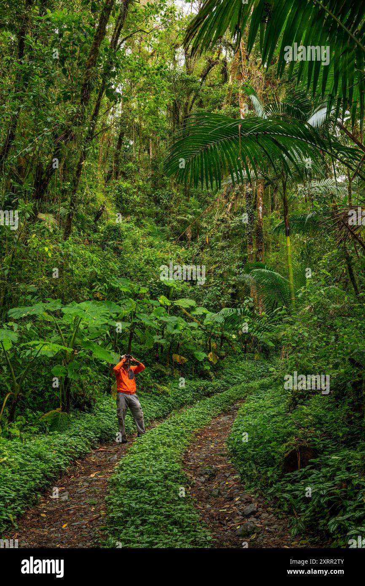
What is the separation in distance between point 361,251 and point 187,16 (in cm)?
2063

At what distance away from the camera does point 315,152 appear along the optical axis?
4594 mm

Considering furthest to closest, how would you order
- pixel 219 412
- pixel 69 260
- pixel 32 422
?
pixel 219 412
pixel 69 260
pixel 32 422

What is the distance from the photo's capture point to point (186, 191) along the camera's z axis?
1030 inches

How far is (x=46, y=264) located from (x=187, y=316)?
7.49m

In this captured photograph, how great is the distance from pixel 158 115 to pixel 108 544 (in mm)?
14998

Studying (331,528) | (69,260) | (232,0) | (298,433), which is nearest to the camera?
(232,0)

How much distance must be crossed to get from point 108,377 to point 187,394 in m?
2.57

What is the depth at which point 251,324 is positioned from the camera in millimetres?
10562

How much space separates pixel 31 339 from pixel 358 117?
693 centimetres

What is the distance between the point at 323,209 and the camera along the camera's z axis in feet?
35.0

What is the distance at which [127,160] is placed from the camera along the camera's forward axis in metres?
22.7

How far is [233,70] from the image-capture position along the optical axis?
17953mm

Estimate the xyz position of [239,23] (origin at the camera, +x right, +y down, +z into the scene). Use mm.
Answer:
(386, -1833, 2773)

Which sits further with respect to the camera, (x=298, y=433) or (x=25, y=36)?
(x=25, y=36)

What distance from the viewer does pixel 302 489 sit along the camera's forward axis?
15.5ft

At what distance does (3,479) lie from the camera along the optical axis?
519cm

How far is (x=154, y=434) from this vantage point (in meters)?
8.01

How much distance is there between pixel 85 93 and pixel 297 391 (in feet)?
26.6

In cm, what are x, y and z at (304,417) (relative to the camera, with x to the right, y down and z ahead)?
(188, 192, 627)

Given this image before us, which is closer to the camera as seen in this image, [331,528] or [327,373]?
[331,528]

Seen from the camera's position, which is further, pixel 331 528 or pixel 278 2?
pixel 331 528

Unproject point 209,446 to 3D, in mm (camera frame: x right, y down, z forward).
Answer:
(536, 3031, 8031)
